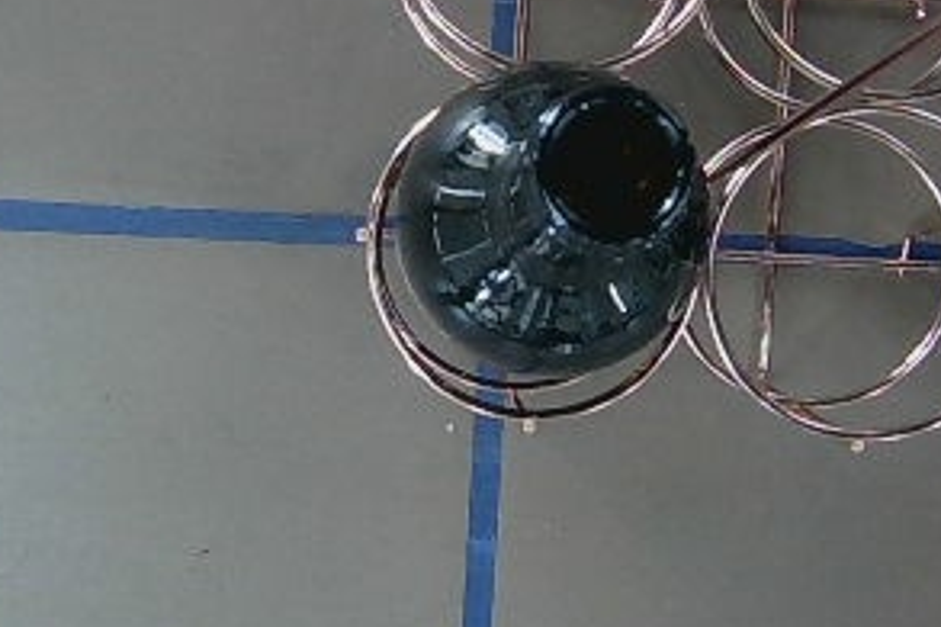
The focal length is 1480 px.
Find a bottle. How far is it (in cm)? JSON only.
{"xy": [554, 188], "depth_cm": 23.7}
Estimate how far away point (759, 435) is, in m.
0.499
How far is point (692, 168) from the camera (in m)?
0.240
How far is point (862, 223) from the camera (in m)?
0.493
